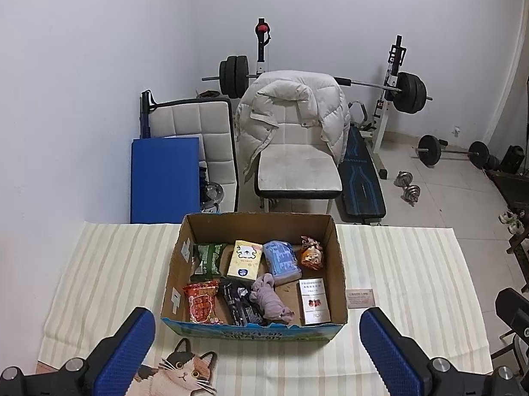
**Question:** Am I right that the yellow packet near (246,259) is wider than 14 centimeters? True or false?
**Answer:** false

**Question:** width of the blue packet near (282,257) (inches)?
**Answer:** 2.5 inches

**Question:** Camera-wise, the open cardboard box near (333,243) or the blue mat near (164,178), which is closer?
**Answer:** the open cardboard box

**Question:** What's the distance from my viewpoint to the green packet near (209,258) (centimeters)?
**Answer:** 57.4 centimeters

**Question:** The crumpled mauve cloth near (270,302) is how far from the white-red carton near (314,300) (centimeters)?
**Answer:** 10.0 centimeters

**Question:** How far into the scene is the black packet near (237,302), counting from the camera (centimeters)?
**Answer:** 52.9 centimeters

